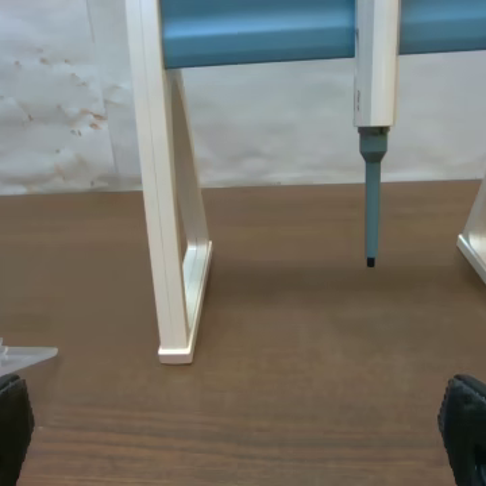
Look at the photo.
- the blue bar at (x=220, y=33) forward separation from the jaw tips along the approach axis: 23 cm.
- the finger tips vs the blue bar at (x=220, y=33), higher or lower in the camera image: Lower.
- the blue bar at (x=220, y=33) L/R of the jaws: Left.
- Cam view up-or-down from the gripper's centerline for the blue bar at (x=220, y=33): Up.
